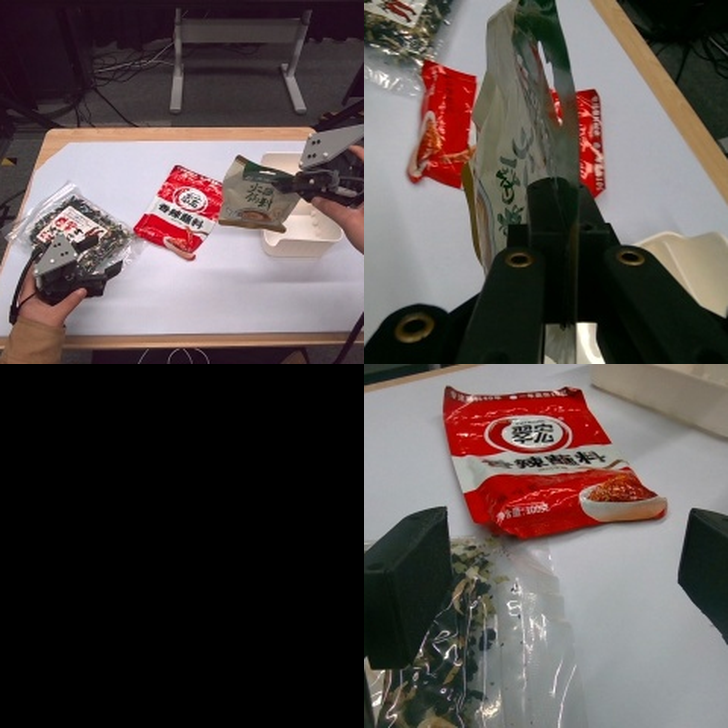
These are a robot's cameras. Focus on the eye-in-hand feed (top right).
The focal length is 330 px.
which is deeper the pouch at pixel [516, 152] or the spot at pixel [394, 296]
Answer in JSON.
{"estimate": "spot at pixel [394, 296]"}
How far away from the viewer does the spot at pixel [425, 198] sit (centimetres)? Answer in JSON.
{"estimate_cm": 32.7}
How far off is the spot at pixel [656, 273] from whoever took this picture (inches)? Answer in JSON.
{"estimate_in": 2.6}
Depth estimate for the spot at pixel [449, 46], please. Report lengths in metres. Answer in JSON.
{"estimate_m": 0.415}
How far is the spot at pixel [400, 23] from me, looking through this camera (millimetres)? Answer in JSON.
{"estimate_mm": 380}
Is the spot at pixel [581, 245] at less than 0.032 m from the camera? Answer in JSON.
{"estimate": false}
